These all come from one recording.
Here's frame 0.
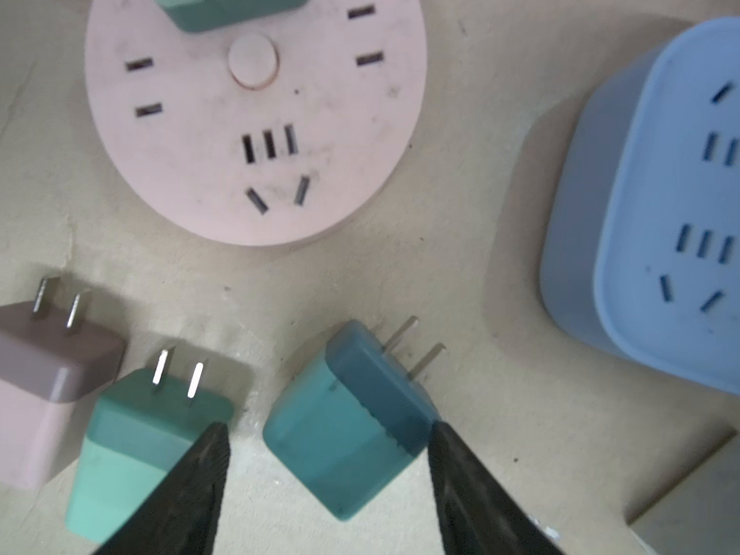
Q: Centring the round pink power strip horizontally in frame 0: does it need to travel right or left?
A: Right.
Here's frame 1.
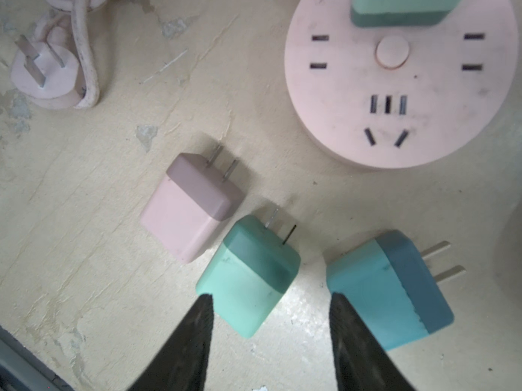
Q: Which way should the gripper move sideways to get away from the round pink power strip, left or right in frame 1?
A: Left.
